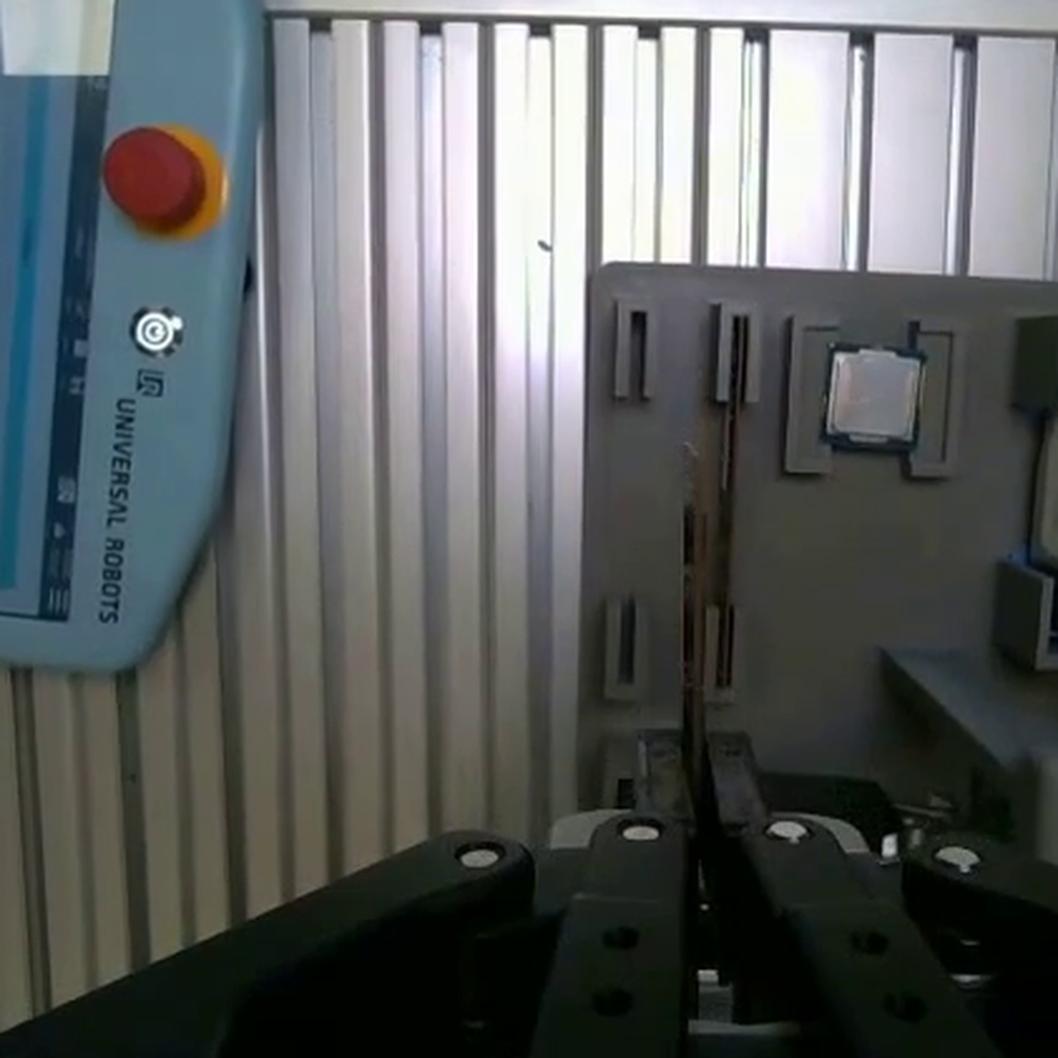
Query: Would a ruler show the square processor as wider than 3 in? Yes or no?
Result: No
Query: Checking: how far is the square processor from my camera right now (inches)?
Result: 14.2 in
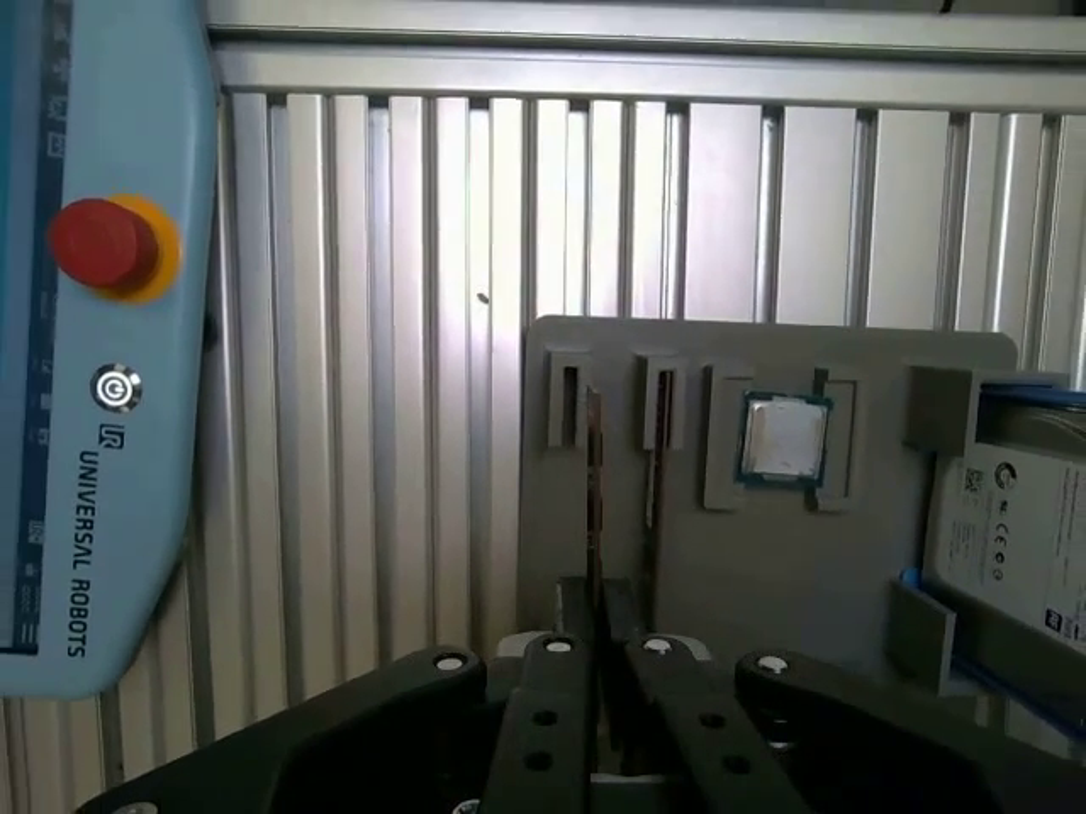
Query: Checking: how far is the square processor from my camera right now (inches)?
Result: 10.4 in
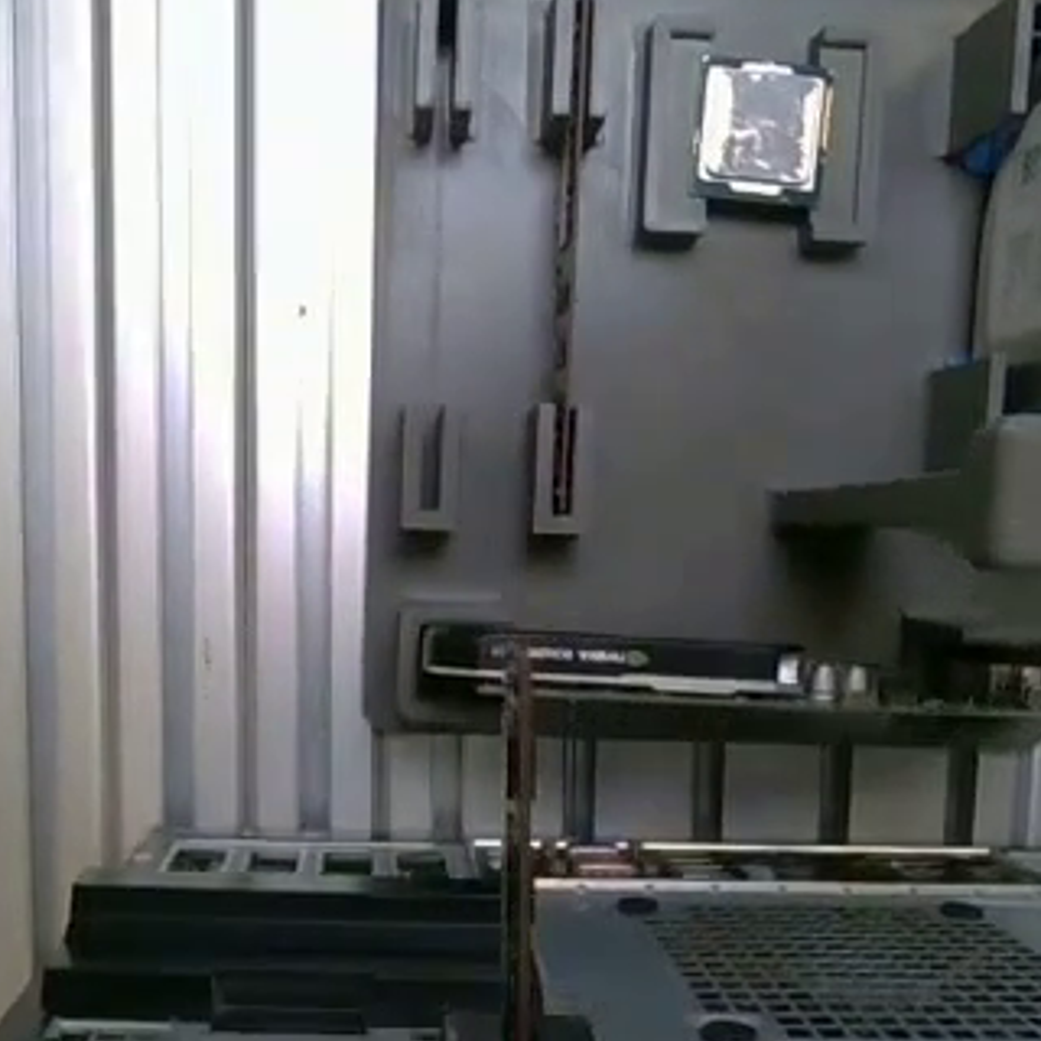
Query: Checking: how far is the square processor from my camera right now (inches)?
Result: 13.6 in
